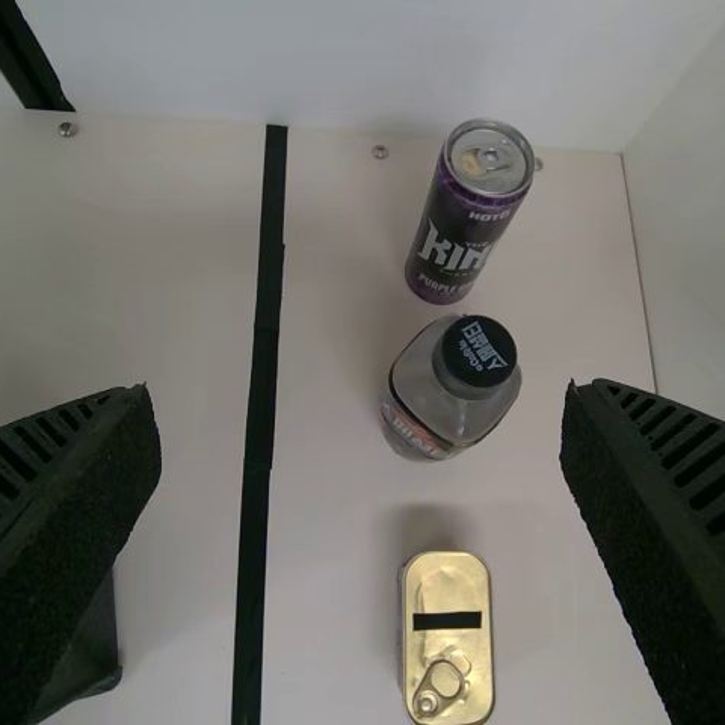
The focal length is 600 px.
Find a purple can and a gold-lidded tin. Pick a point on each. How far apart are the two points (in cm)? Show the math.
Purple can: at (468, 212), depth ≈ 34.9 cm
Gold-lidded tin: at (447, 635), depth ≈ 36.0 cm
Gap across the image ≈ 25.4 cm
Depth gap = 36.0 - 34.9 = 1.1 cm
Total distance = √(gap across the image² + depth gap²) = √(25.4² + 1.1²) = 25.4 cm
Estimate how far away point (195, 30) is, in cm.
41.5
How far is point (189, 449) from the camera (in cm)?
41.5
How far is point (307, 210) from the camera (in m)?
0.485
